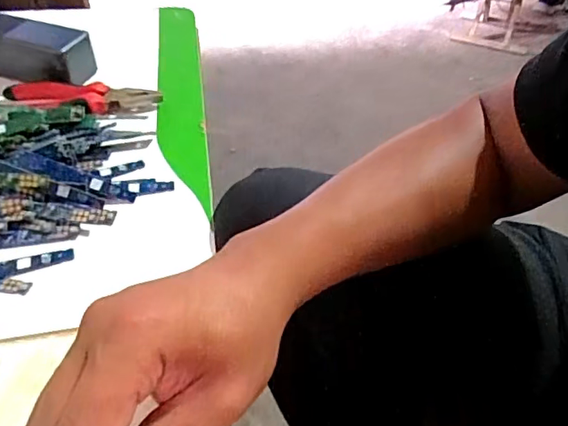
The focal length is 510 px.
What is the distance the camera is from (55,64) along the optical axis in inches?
21.93

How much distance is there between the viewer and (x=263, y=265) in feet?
0.89

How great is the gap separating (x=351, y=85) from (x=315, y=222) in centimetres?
152.5

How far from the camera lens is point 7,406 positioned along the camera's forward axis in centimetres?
31.5

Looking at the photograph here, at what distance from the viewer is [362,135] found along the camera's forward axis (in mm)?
1617

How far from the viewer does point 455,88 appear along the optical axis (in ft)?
5.72

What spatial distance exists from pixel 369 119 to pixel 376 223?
1398 millimetres

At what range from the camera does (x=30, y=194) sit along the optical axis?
1.398 ft

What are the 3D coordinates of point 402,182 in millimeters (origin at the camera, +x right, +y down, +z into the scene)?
(83, -21, 349)

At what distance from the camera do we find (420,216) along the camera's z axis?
34.2cm

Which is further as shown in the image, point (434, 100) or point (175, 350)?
point (434, 100)

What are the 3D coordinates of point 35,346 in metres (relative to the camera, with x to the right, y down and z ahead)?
(-0.157, 0.084, 0.342)

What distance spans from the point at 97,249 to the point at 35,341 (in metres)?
0.09

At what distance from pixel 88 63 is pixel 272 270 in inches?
16.35

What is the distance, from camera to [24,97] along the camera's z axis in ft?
1.77

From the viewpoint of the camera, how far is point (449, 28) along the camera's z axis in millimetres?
1995

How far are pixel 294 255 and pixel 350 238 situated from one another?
0.147 feet

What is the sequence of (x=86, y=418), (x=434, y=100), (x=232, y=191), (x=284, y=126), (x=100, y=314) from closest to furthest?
1. (x=86, y=418)
2. (x=100, y=314)
3. (x=232, y=191)
4. (x=284, y=126)
5. (x=434, y=100)

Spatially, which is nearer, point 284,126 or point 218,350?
point 218,350

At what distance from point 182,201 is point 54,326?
138 millimetres

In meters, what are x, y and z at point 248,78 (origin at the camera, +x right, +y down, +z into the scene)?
(-0.114, -0.438, 1.637)

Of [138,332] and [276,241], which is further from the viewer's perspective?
[276,241]

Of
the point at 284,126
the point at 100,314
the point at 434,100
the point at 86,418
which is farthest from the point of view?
the point at 434,100
